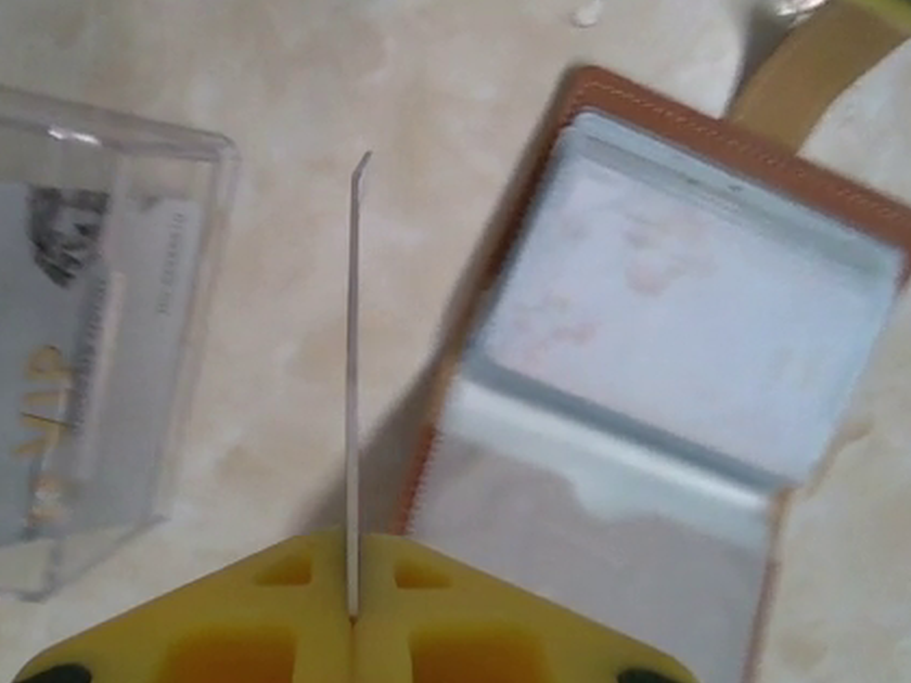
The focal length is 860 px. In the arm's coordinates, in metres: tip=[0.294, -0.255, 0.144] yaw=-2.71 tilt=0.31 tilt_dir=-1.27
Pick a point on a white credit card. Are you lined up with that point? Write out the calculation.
White credit card: pixel (66, 311)
Going straight down, the gripper lands at: (333, 322)
Error right in the picture ≈ -0.060 m
Error up in the picture ≈ 0.009 m
Picture right, in the arm's axes = (cos(yaw), sin(yaw)) = (cos(-2.71), sin(-2.71)) = (-0.908, -0.418)
Picture up, in the arm's axes = (-sin(yaw), cos(yaw)) = (0.418, -0.908)
Move = error right * picture right + error up * picture up = -0.060 * (-0.908, -0.418) + 0.009 * (0.418, -0.908) = (0.058, 0.017) m
Target = tip + move = (0.294, -0.255) + (0.058, 0.017) = (0.352, -0.238) m
Distance to move = sqrt(0.058^2 + 0.017^2) = 0.060 m
Lined up (within 0.02 m)? 0.060 >= 0.02, so no
